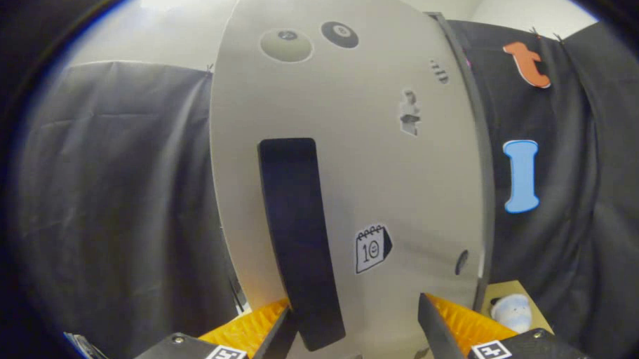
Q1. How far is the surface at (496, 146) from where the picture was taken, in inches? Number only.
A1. 23

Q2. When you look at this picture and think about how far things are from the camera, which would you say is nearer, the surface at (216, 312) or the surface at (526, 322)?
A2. surface at (526, 322)

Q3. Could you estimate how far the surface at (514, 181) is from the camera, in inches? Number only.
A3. 22

